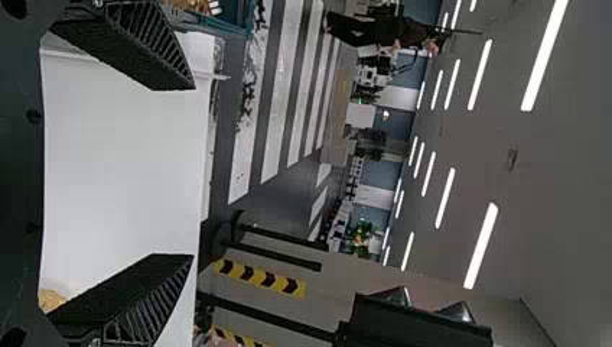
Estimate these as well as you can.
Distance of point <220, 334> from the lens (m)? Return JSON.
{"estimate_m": 2.74}
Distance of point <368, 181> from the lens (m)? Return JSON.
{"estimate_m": 14.46}
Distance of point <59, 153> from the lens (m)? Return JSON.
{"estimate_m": 0.36}
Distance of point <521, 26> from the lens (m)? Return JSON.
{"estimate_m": 4.30}
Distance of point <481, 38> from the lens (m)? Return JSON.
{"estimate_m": 6.22}
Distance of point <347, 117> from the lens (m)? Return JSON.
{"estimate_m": 8.76}
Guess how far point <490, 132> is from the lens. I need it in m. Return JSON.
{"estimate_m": 4.61}
